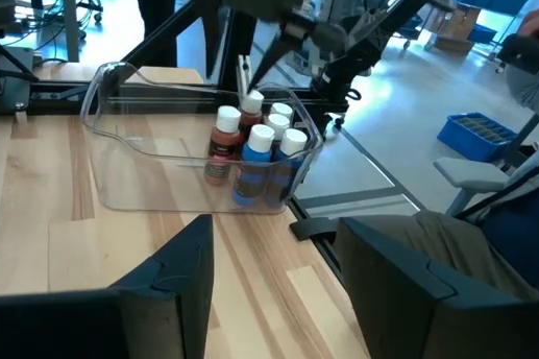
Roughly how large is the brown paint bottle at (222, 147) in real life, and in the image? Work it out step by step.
Real size ≈ 9.2 cm
Endpoints: (215, 183), (232, 107)
Apparent size = √((232 - 215)² + (183 - 107)²) = 78 px
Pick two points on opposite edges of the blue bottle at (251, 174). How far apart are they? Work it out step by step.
Real size ≈ 9.7 cm
Endpoints: (245, 204), (263, 125)
Apparent size = √((263 - 245)² + (204 - 125)²) = 81 px
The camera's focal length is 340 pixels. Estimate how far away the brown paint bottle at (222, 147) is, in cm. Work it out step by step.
Depth = focal length · real size / apparent size = 340 · 9.2 / 78 = 40.1 cm
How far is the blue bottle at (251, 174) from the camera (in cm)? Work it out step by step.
Depth = focal length · real size / apparent size = 340 · 9.7 / 81 = 40.7 cm
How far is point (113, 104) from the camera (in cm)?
50.0
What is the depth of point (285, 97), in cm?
46.9
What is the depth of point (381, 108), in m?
3.038
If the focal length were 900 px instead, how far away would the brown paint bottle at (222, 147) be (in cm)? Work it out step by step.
Depth = focal length · real size / apparent size = 900 · 9.2 / 78 = 106.2 cm
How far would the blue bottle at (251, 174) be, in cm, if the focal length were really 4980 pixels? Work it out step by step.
Depth = focal length · real size / apparent size = 4980 · 9.7 / 81 = 596.4 cm
